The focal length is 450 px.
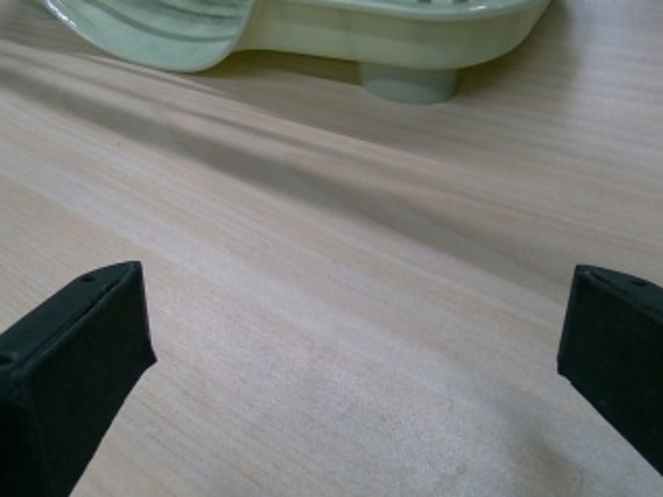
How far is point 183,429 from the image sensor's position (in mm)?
123

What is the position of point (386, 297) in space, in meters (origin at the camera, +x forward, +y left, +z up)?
(0.141, -0.017, -0.015)

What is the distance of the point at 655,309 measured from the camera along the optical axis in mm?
74

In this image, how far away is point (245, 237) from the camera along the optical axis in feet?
0.534

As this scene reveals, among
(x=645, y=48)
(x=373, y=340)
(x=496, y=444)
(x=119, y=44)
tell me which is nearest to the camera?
(x=496, y=444)

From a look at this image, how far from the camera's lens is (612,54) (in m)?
0.204

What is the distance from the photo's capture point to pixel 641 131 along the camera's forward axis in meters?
0.172

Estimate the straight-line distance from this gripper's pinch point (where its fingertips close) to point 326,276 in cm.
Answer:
3.6

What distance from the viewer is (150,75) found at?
0.802 ft

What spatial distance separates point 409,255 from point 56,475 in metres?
0.113

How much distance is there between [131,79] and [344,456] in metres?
0.227

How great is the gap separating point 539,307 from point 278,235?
0.087 m

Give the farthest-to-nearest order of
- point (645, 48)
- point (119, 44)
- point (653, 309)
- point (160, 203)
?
point (119, 44) > point (645, 48) > point (160, 203) > point (653, 309)

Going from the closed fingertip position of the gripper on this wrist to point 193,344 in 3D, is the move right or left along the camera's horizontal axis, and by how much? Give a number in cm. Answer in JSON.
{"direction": "left", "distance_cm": 4.6}

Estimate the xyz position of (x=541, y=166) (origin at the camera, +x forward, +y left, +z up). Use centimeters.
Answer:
(16.7, -7.6, 3.0)

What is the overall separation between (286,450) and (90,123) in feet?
0.632

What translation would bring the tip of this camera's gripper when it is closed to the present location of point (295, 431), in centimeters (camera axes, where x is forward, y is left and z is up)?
(0.7, 1.3, -4.2)

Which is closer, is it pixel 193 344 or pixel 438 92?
pixel 193 344

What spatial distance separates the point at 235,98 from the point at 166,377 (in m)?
0.142

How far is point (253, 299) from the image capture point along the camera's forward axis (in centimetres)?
14.6

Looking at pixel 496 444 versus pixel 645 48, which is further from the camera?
pixel 645 48

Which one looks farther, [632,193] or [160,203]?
[160,203]

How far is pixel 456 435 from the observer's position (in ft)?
0.375

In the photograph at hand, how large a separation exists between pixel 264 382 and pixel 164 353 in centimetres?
3.4

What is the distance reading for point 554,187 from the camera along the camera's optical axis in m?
0.160

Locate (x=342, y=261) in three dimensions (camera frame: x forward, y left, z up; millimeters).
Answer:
(151, -4, -5)

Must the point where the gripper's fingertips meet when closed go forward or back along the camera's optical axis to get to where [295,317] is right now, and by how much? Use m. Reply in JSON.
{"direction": "forward", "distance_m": 0.027}
